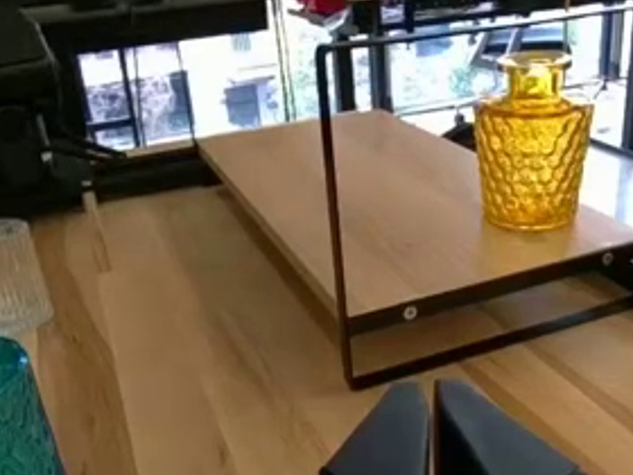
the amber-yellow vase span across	6.4 centimeters.
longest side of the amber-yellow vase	10.5 centimeters.
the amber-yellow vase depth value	42.8 centimeters.
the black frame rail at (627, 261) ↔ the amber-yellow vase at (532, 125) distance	11.4 centimeters.
